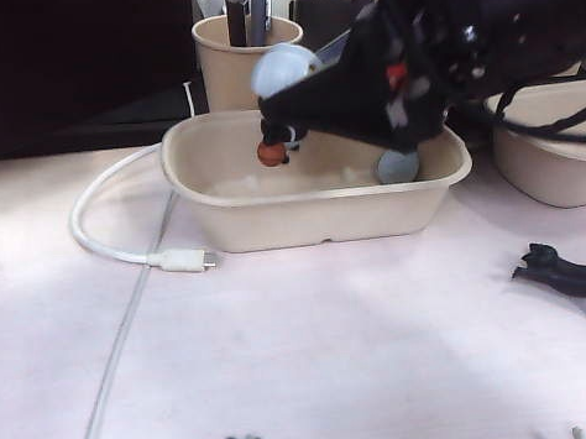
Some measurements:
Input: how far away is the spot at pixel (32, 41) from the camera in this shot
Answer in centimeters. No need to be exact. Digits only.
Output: 32
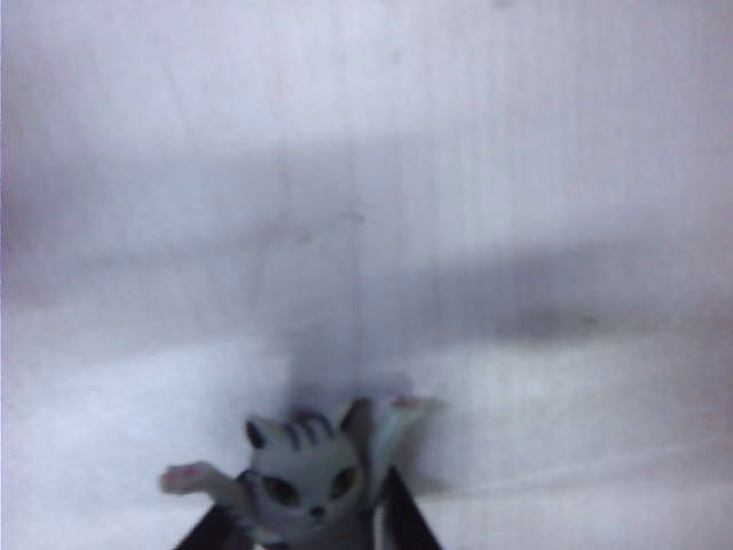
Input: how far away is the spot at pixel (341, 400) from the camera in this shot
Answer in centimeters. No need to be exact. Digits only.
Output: 10
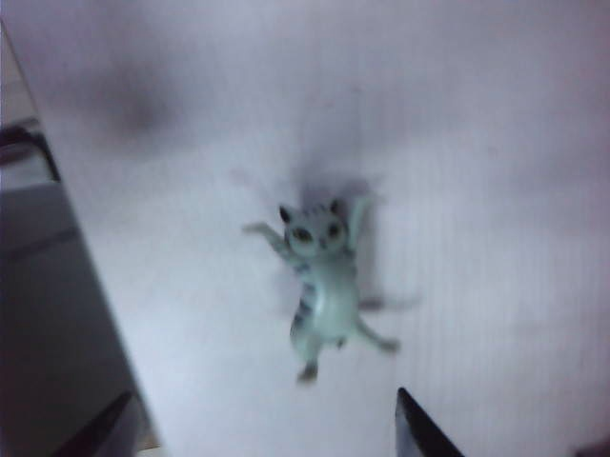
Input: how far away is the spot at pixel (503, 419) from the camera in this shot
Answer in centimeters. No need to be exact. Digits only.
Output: 16
